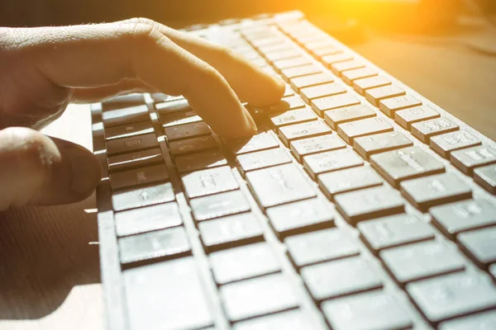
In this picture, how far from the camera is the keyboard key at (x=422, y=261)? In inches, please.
5.4
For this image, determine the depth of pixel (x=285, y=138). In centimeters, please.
18.0
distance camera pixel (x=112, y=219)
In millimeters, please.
157
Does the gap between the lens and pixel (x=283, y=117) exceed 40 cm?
no
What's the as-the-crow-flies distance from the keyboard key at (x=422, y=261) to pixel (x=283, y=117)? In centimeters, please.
6.6
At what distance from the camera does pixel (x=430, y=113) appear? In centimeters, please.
17.9
